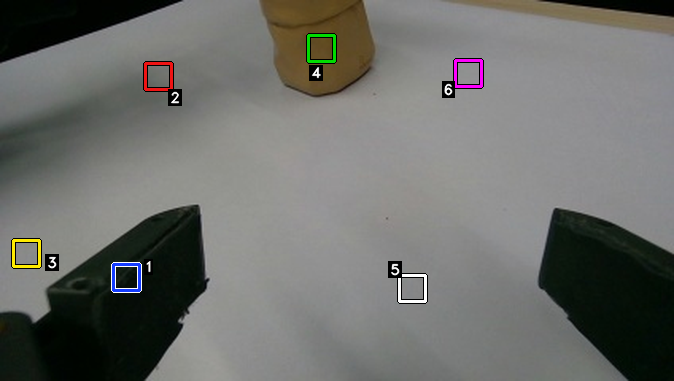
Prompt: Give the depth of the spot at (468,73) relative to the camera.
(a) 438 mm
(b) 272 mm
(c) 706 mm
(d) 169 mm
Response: (b) 272 mm

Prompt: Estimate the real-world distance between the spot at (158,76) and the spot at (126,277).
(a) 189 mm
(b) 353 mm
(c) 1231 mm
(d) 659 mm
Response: (b) 353 mm

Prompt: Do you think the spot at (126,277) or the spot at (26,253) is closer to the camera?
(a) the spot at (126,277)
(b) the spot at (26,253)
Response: (a) the spot at (126,277)

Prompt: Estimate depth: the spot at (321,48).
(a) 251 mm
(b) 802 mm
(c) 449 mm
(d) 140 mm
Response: (a) 251 mm

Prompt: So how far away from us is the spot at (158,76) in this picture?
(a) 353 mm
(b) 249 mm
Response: (a) 353 mm

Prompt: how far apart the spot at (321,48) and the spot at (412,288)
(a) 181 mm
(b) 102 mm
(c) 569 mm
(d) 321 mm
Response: (a) 181 mm

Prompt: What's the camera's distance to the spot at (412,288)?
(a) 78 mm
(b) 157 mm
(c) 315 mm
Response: (b) 157 mm

